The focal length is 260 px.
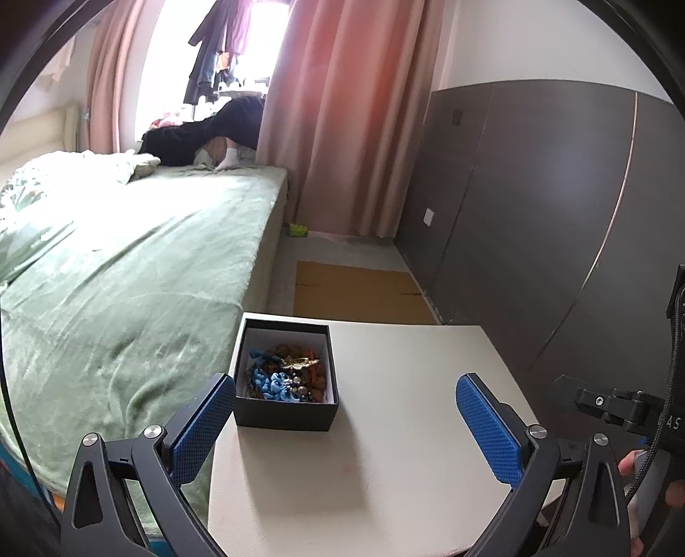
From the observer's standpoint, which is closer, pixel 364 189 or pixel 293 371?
pixel 293 371

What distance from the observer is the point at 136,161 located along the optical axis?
1.029 m

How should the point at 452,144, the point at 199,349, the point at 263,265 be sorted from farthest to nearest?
the point at 452,144, the point at 263,265, the point at 199,349

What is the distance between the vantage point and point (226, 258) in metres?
0.525

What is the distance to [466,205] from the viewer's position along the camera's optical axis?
105.7 cm

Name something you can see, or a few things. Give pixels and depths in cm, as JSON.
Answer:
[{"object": "green cover", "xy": [128, 279], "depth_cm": 39.2}, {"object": "dark wall panel", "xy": [535, 214], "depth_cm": 67.0}, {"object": "white table", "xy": [385, 471], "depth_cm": 23.4}, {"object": "small black box", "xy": [285, 411], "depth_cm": 23.3}]

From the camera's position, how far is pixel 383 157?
57.68 inches

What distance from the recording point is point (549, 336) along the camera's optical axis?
59.8cm

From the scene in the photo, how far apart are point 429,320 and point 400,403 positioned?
0.966 m

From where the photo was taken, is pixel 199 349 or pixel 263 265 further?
pixel 263 265

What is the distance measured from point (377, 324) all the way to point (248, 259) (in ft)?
1.036

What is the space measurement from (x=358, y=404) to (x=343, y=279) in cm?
110.4

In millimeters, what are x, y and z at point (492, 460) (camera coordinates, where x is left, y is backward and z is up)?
(-53, -70, -58)

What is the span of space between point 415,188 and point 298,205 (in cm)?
77.5

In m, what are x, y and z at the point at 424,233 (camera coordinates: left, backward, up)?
(-0.464, -1.444, 0.368)

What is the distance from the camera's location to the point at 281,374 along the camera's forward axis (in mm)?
276

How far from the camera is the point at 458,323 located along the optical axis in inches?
42.51

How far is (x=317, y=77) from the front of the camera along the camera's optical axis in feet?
3.786
